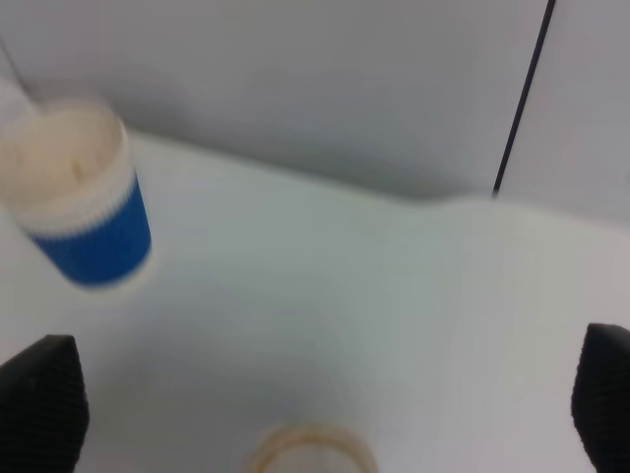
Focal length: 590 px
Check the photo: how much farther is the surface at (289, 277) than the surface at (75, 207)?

6.2 cm

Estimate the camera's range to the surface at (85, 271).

36.0 cm

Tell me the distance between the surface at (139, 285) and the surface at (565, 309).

26.2 cm

